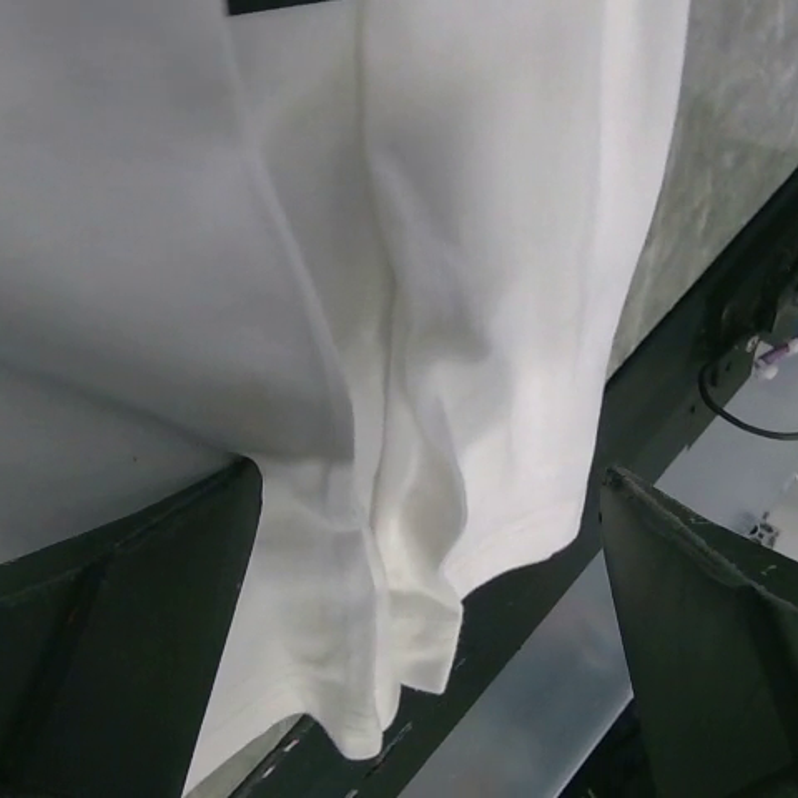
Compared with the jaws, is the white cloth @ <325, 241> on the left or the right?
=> Left
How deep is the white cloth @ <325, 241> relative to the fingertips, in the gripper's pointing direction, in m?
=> 0.033 m
